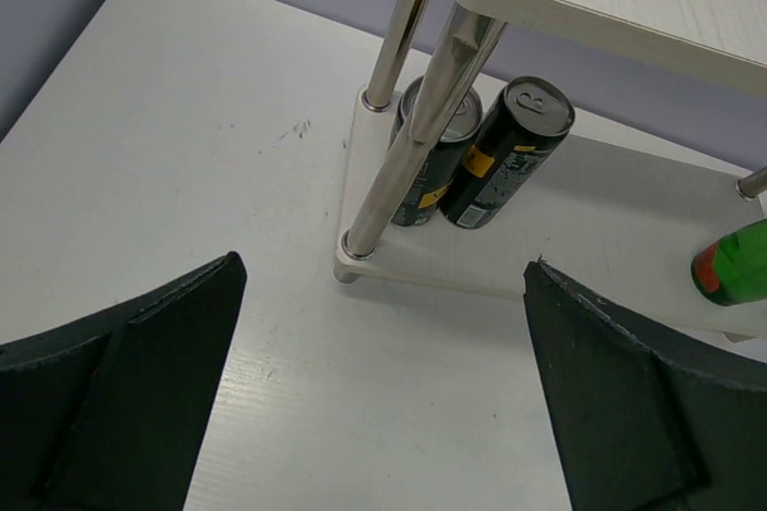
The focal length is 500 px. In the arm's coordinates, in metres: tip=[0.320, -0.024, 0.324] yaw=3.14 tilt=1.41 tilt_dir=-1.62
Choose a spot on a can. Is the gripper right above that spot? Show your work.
Can: pixel (531, 116)
Where the gripper would land: (285, 408)
Error right in the image ≈ 0.126 m
Error up in the image ≈ 0.168 m
Image right, in the arm's axes = (cos(yaw), sin(yaw)) = (cos(3.14), sin(3.14)) = (-1.000, 0.002)
Image up, in the arm's axes = (-sin(yaw), cos(yaw)) = (-0.002, -1.000)
Move = error right × image right + error up × image up = 0.126 × (-1.000, 0.002) + 0.168 × (-0.002, -1.000) = (-0.126, -0.168) m
Target = tip + move = (0.320, -0.024) + (-0.126, -0.168) = (0.194, -0.192) m
Distance to move = √((-0.126)² + (-0.168)²) = 0.210 m
Lined up (within 0.02 m)? 0.210 ≥ 0.02, so no
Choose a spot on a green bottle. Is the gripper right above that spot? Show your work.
Green bottle: pixel (755, 264)
Where the gripper would land: (285, 408)
Error right in the image ≈ 0.394 m
Error up in the image ≈ 0.125 m
Image right, in the arm's axes = (cos(yaw), sin(yaw)) = (cos(3.14), sin(3.14)) = (-1.000, 0.002)
Image up, in the arm's axes = (-sin(yaw), cos(yaw)) = (-0.002, -1.000)
Move = error right × image right + error up × image up = 0.394 × (-1.000, 0.002) + 0.125 × (-0.002, -1.000) = (-0.394, -0.124) m
Target = tip + move = (0.320, -0.024) + (-0.394, -0.124) = (-0.074, -0.148) m
Distance to move = √((-0.394)² + (-0.124)²) = 0.413 m
Lined up (within 0.02 m)? 0.413 ≥ 0.02, so no
